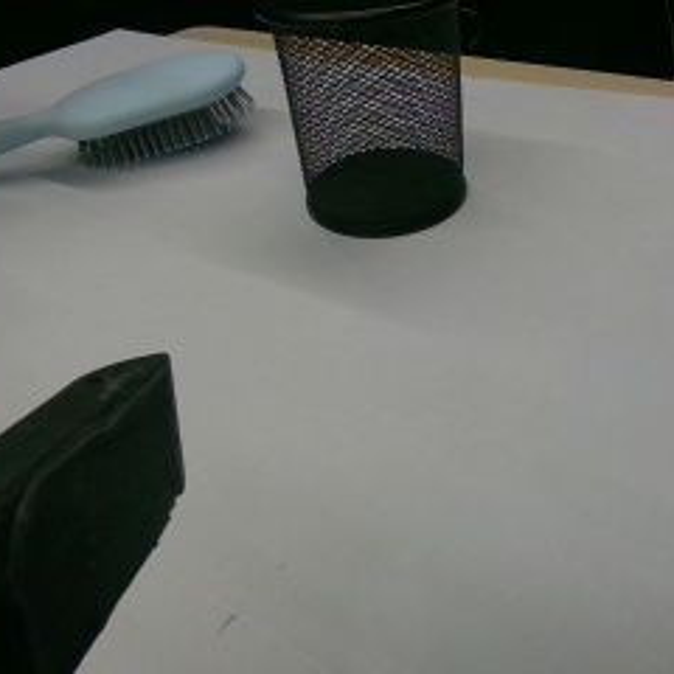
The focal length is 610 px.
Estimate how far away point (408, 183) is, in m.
0.277
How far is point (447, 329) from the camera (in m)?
0.238
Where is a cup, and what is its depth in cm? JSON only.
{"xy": [366, 51], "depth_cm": 23.4}
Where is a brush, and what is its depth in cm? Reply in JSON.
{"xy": [167, 105], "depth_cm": 35.2}
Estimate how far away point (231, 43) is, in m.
0.608
